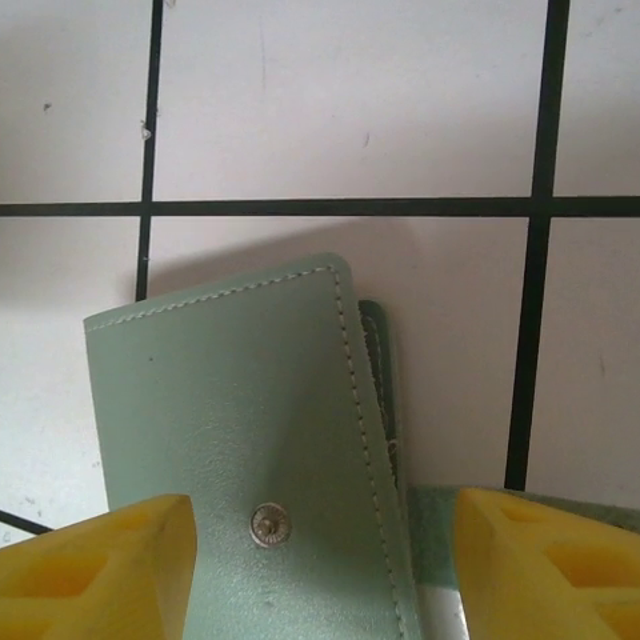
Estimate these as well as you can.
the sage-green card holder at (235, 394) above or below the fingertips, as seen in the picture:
Above
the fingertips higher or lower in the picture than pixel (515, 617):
Higher
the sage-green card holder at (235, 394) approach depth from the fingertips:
25 millimetres
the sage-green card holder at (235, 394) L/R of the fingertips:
Left
